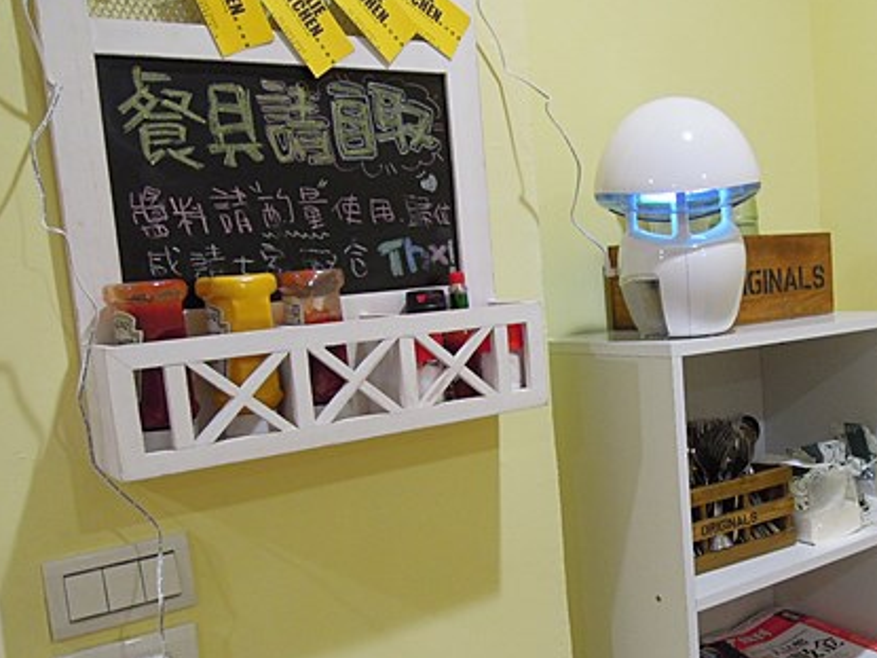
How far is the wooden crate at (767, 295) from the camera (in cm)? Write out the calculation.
Endpoints: (604, 288), (833, 274)
True span ≈ 32.6 cm
Span in the image = sqrt((833 - 604)^2 + (288 - 274)^2) = 229 px
Focal length ≈ 880 px
Depth = focal length * true span / span in the image = 880 * 32.6 / 229 = 125.3 cm
